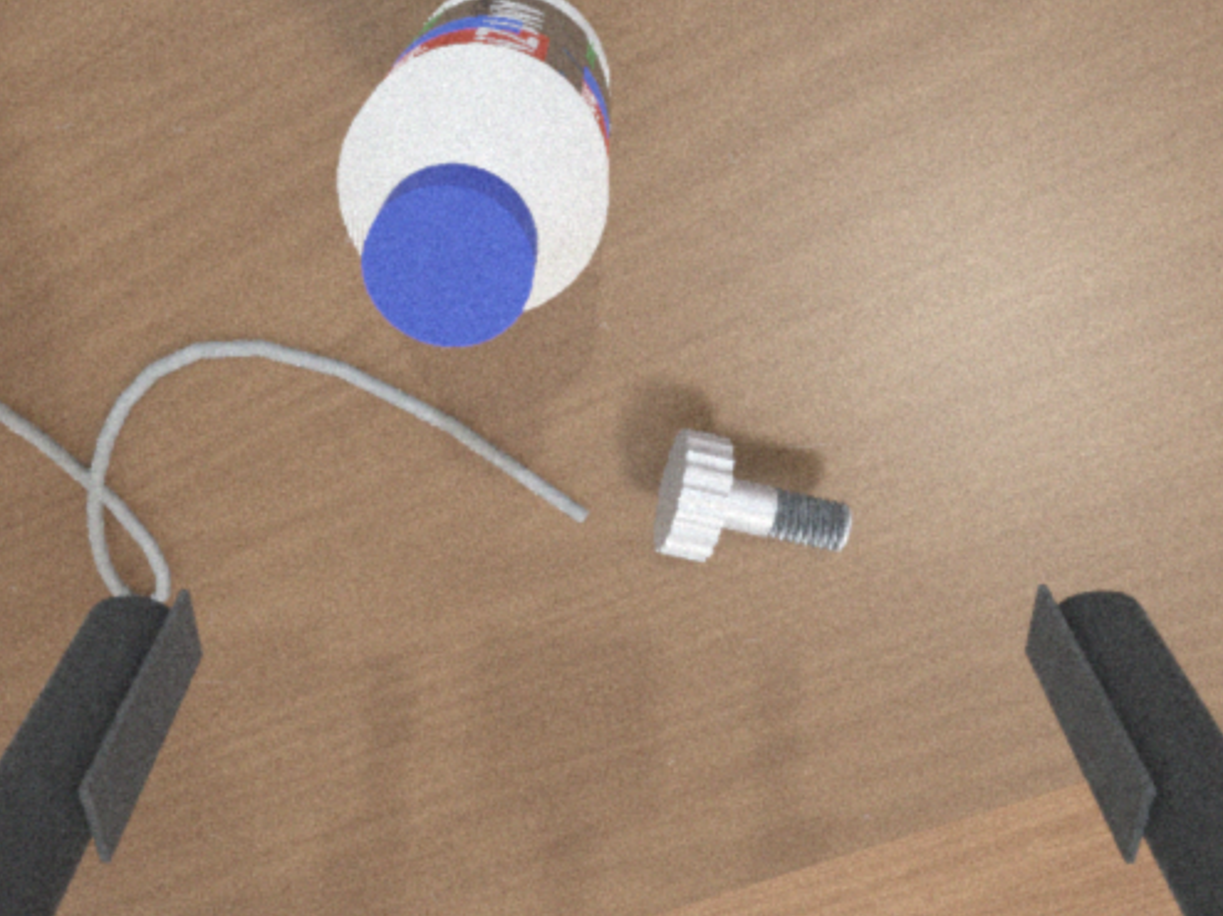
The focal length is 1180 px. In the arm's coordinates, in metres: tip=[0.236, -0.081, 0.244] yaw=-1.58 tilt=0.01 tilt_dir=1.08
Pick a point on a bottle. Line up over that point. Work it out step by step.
Bottle: pixel (481, 164)
Where the gripper would land: (613, 129)
Gap right in the image ≈ -0.023 m
Gap up in the image ≈ 0.025 m, after correcting for the viewing angle (in raw pixels, the point is below the landing spot)
Image right, in the arm's axes = (cos(yaw), sin(yaw)) = (cos(-1.58), sin(-1.58)) = (-0.009, -1.000)
Image up, in the arm's axes = (-sin(yaw), cos(yaw)) = (1.000, -0.009)
Move = gap right × image right + gap up × image up = -0.023 × (-0.009, -1.000) + 0.025 × (1.000, -0.009) = (0.025, 0.023) m
Target = tip + move = (0.236, -0.081) + (0.025, 0.023) = (0.261, -0.058) m
Length of the move = √(0.025² + 0.023²) = 0.034 m
Lined up already (within 0.02 m)? 0.034 ≥ 0.02, so no
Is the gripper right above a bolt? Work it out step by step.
Bolt: pixel (734, 503)
Where the gripper would land: (613, 129)
Gap right in the image ≈ 0.035 m
Gap up in the image ≈ -0.107 m
Image right, in the arm's axes = (cos(yaw), sin(yaw)) = (cos(-1.58), sin(-1.58)) = (-0.009, -1.000)
Image up, in the arm's axes = (-sin(yaw), cos(yaw)) = (1.000, -0.009)
Move = gap right × image right + gap up × image up = 0.035 × (-0.009, -1.000) + (-0.107) × (1.000, -0.009) = (-0.107, -0.034) m
Target = tip + move = (0.236, -0.081) + (-0.107, -0.034) = (0.129, -0.115) m
Length of the move = √((-0.107)² + (-0.034)²) = 0.112 m
Lined up (within 0.02 m)? 0.112 ≥ 0.02, so no
